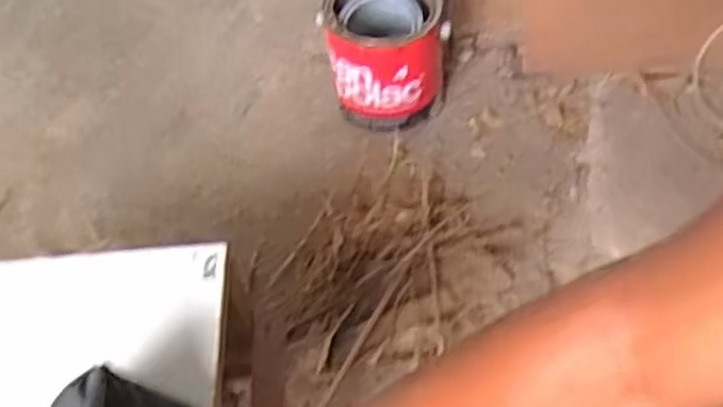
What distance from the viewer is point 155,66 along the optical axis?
1171mm

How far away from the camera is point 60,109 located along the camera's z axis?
3.676ft

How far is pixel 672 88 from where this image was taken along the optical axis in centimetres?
103.4

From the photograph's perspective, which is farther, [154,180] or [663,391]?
[154,180]

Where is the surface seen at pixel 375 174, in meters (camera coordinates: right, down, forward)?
(0.019, -0.038, 1.034)

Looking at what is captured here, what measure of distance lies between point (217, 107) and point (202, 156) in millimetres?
91

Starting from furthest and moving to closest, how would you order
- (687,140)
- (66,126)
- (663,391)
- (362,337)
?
(66,126) > (687,140) > (362,337) > (663,391)

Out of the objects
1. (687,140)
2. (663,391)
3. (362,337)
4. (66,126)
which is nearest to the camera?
(663,391)

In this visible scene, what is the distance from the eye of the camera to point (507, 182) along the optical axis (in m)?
1.018

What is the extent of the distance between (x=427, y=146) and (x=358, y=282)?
236 millimetres

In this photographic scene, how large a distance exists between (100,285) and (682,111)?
74.2cm

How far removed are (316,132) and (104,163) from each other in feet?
0.912

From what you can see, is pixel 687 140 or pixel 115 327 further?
pixel 687 140

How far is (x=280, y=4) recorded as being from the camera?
1.259 meters

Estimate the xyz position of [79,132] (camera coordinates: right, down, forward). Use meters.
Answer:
(-0.378, -0.097, 1.100)

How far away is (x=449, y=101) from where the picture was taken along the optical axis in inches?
43.24

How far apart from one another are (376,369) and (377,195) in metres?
0.236

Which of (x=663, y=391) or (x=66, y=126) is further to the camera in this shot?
(x=66, y=126)

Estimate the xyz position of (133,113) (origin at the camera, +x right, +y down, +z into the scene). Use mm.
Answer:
(-313, -125, 1121)

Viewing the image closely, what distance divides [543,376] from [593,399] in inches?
0.88

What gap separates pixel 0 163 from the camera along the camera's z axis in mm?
1061

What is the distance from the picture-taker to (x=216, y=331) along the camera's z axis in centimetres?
68.0

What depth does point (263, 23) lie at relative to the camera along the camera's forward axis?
123.0 centimetres
